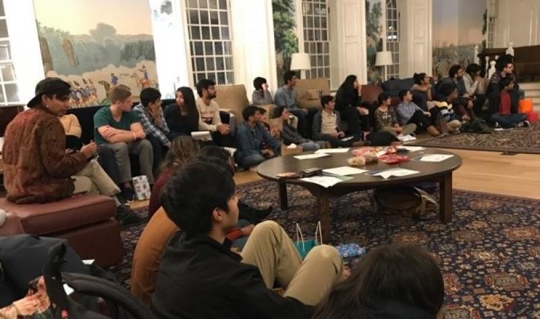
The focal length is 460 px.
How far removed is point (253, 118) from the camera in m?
5.45

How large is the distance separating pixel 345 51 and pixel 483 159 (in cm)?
447

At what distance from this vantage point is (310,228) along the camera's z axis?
3.45 m

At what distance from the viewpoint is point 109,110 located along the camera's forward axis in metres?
4.60

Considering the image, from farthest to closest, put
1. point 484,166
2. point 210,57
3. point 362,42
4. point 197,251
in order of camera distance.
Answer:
point 362,42 → point 210,57 → point 484,166 → point 197,251

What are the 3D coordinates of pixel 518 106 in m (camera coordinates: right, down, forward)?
(4.30, -0.92, 7.97)

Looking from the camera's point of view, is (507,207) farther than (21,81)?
No

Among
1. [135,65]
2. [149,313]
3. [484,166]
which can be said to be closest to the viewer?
[149,313]

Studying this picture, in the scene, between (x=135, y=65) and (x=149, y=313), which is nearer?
(x=149, y=313)

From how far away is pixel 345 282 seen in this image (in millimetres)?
1079

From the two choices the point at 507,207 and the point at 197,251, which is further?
the point at 507,207

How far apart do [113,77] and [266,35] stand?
270 cm

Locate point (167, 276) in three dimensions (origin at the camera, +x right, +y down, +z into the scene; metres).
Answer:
(-0.31, 0.35, 1.37)

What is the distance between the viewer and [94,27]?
582cm

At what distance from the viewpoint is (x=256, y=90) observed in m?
7.17

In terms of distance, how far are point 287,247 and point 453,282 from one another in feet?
3.57

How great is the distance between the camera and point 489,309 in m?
2.15

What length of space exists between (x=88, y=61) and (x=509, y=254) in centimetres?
516

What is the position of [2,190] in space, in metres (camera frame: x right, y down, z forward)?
(-2.45, 0.29, 4.21)

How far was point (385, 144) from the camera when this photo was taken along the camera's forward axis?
638cm

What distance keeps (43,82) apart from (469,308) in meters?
2.80

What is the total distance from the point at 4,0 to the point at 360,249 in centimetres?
490

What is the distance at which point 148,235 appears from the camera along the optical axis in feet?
5.97
